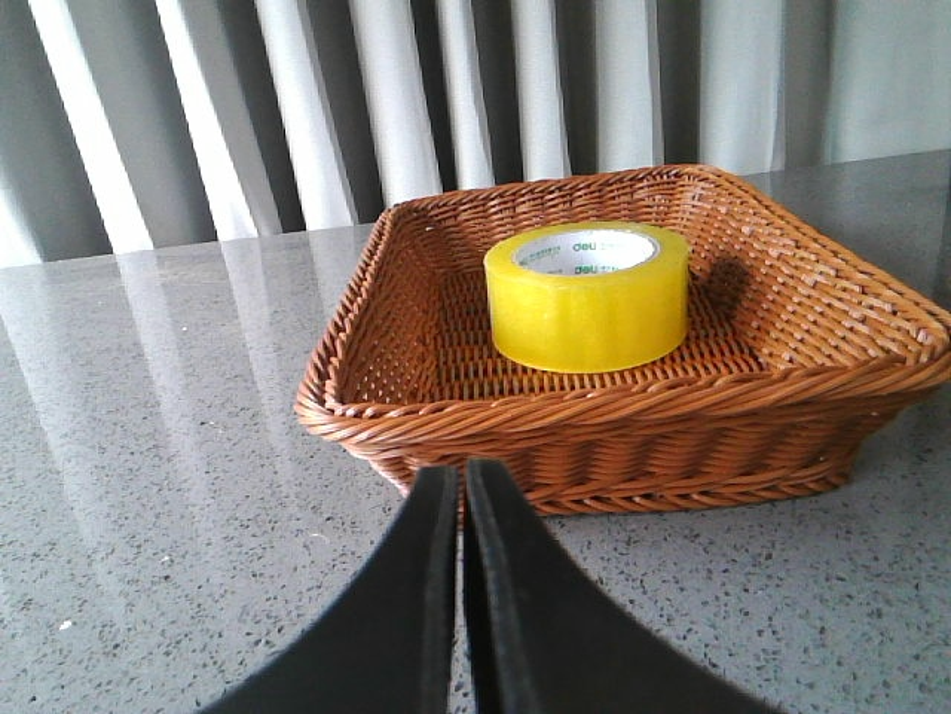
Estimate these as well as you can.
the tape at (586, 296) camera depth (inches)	14
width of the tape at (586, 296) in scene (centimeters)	11
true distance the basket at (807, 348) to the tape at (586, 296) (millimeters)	105
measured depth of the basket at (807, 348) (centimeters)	34
